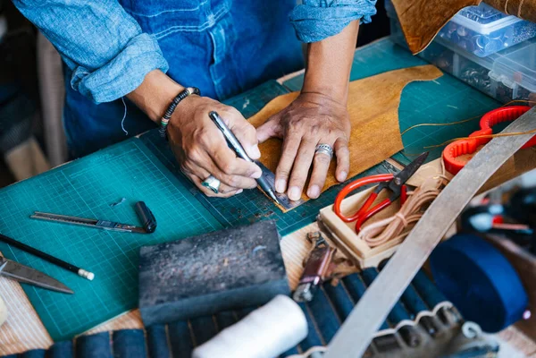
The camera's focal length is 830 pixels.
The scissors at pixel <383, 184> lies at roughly 1046 millimeters from the camera.
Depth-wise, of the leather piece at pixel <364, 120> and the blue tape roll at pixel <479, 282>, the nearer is the blue tape roll.
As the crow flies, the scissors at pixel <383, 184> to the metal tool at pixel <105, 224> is 363 millimeters.
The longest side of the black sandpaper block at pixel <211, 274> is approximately 166 millimeters.
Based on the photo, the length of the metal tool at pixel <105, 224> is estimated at 165 millimeters.
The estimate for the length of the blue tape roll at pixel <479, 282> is 115 millimeters.
